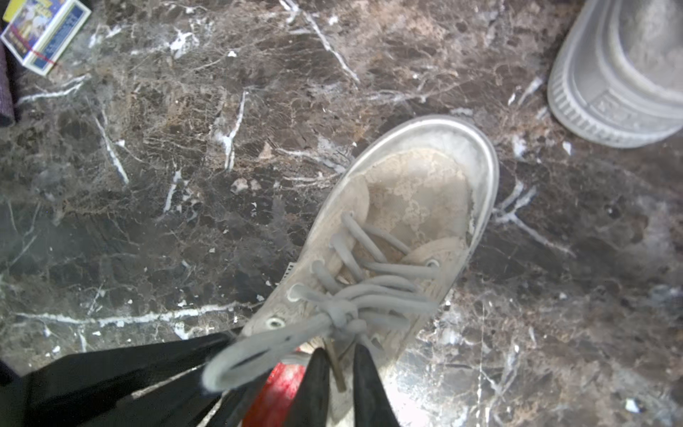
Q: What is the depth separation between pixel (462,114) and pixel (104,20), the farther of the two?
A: 8.2 cm farther.
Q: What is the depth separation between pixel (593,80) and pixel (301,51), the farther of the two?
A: 7.5 cm farther.
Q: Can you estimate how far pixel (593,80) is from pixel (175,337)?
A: Looks like 34.6 cm.
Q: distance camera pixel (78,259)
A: About 23.8 cm from the camera.
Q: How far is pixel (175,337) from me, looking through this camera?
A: Approximately 20.9 cm.
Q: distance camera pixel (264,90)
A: The camera is 21.9 cm from pixel (264,90).
